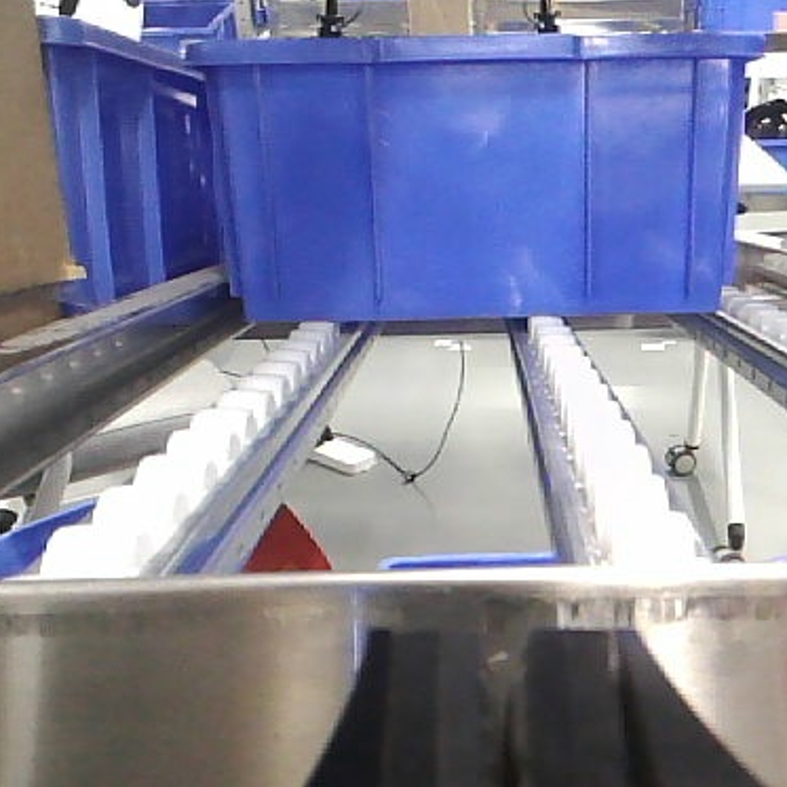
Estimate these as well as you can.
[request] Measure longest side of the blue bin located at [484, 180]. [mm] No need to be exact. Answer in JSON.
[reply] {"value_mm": 346}
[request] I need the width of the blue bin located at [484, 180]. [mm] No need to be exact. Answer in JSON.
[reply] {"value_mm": 179}
